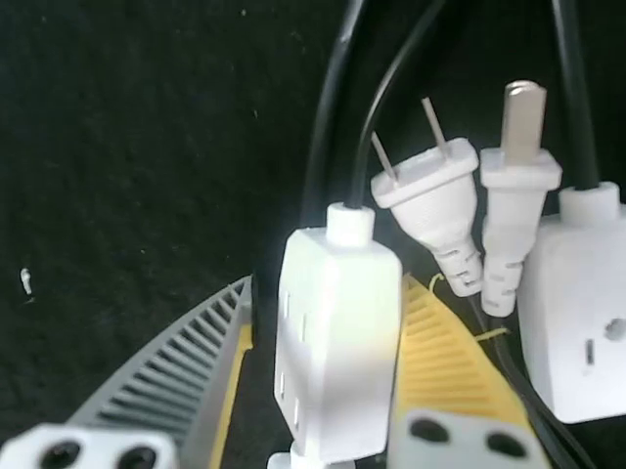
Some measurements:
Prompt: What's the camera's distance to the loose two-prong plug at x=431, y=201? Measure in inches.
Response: 3.8 inches.

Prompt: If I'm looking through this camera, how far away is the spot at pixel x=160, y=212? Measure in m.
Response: 0.118 metres.

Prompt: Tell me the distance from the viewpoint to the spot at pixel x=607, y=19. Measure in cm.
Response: 9.5 centimetres.

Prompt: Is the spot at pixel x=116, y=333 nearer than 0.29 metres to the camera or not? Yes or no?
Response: Yes.

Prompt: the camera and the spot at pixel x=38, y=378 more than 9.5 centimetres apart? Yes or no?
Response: Yes.

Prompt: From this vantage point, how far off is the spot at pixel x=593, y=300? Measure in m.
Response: 0.091 metres.

